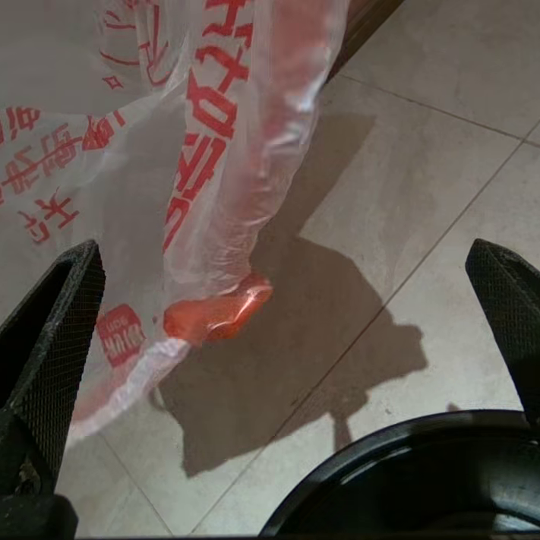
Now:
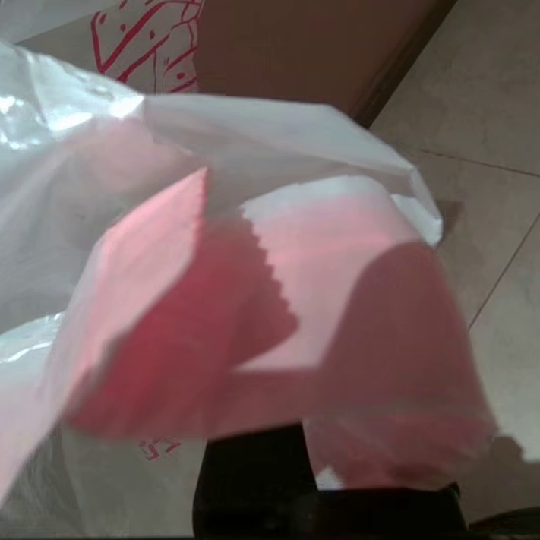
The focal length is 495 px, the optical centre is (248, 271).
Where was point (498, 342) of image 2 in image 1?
[438, 288]
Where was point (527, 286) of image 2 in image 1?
[475, 237]
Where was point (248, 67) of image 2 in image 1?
out of view
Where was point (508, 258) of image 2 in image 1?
[461, 208]
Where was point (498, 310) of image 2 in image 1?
[443, 257]
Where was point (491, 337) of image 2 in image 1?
[433, 282]
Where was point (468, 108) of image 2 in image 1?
[446, 58]
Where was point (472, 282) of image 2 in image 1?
[423, 227]
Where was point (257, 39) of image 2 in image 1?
out of view
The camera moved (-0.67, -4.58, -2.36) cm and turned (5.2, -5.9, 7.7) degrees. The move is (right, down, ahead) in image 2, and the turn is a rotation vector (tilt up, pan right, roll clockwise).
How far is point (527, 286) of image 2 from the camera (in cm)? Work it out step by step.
Match in image 1: (475, 237)
Lens distortion: small
With the camera's turn undone = (475, 237) rotated by (-5.2, 5.9, -7.7) degrees = (534, 246)
Disparity in y = 246 - 286 = -40 px
Pixels from centre = 246 - 271 = -25 px
Depth = (focal length · move down - pixels from centre · move ahead) / disparity = (495 · (-4.58) - (-25) · (-2.36)) / (-40) = (-2267.1 - 59) / (-40) = -2326.1 / (-40) = 58.2 cm
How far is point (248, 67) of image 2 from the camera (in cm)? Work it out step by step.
Match in image 1: out of view, so can't triangulate
Estimated depth ≈ 64.4 cm
